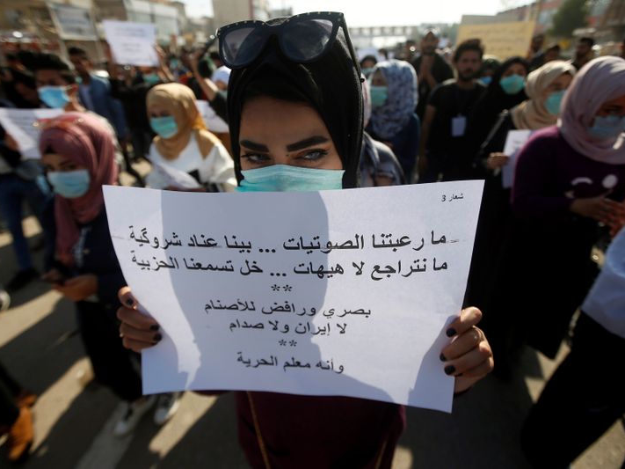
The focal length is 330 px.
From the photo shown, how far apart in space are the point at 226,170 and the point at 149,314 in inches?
73.5

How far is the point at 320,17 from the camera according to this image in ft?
2.95

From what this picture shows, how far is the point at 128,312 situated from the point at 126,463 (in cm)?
168

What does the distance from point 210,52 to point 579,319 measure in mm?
6858

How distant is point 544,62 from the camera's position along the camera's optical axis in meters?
6.27

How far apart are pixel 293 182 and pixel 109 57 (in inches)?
293

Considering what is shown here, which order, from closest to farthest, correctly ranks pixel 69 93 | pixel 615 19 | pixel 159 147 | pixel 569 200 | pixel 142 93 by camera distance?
pixel 569 200 → pixel 159 147 → pixel 69 93 → pixel 142 93 → pixel 615 19

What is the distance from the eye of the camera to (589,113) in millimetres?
1756

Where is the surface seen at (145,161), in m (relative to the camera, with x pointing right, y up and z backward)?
(-3.79, 1.65, -7.39)

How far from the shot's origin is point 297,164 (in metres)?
0.88

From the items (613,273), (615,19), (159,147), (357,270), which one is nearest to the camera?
(357,270)

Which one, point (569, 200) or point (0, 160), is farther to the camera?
point (0, 160)

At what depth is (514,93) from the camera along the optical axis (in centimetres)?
350

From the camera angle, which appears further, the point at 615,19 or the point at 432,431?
the point at 615,19

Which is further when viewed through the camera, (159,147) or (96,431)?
(159,147)

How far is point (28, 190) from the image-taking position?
349 centimetres

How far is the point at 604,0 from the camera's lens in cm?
3282

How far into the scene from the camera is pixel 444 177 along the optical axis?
378 cm

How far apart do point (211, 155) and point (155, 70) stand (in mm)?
5885

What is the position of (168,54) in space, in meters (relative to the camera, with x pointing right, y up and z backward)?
(-4.97, 6.20, -11.25)

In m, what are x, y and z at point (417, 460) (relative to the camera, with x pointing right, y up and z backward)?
(0.60, -1.30, -1.92)

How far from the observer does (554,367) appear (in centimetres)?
254

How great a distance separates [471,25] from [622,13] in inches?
1521
